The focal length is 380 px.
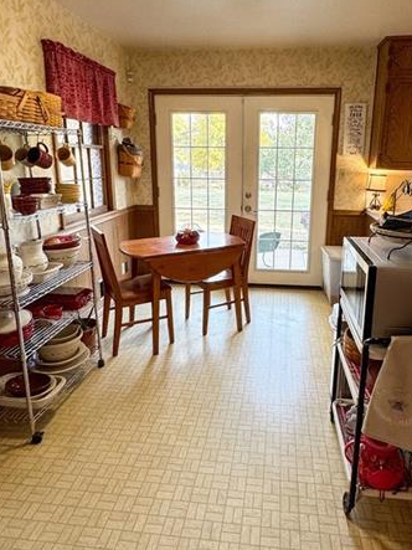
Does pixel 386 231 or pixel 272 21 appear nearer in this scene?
pixel 386 231

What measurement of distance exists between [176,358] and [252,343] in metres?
0.61

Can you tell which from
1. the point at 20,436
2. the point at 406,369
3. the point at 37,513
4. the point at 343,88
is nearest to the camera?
the point at 406,369

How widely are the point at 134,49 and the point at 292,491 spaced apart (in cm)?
402

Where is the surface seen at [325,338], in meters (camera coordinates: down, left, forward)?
(0.51, -1.01, 3.09)

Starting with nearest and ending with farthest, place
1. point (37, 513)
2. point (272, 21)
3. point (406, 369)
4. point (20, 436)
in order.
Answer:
point (406, 369)
point (37, 513)
point (20, 436)
point (272, 21)

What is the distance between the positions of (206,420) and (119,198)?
8.40ft

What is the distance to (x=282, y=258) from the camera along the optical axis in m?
4.16

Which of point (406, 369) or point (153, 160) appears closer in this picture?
point (406, 369)

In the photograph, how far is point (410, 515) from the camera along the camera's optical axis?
5.29 feet

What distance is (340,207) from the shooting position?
12.6ft

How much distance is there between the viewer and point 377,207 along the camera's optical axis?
12.0 feet

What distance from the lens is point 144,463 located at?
6.38 feet

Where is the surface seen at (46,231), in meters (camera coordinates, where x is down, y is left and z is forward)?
(-0.33, 1.11, 2.79)

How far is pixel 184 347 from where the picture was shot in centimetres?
301

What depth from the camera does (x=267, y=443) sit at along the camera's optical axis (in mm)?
2028

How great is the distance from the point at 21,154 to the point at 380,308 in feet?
6.85

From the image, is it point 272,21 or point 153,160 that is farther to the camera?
point 153,160

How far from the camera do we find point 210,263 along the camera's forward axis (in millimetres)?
2933

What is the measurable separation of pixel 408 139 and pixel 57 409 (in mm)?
3500

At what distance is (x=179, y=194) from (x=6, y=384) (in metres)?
2.52

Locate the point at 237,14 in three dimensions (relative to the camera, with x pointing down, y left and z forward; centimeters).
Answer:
(-198, -25, 268)

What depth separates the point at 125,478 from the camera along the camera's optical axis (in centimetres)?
187
